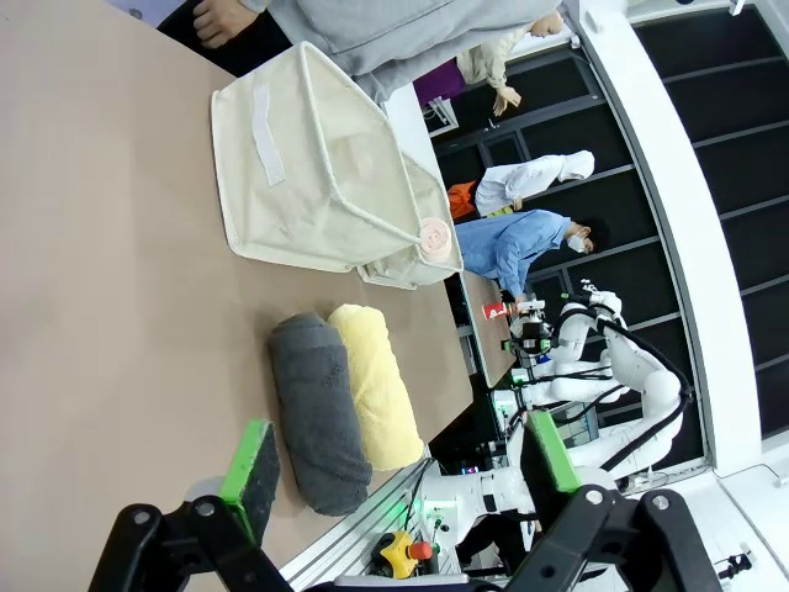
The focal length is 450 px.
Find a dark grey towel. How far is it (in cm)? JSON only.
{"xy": [318, 422], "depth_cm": 42.5}
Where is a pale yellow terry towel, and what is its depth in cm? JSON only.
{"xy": [392, 444], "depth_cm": 54.8}
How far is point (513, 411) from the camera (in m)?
2.133
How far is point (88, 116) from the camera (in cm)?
29.7
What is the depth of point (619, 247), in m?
3.843
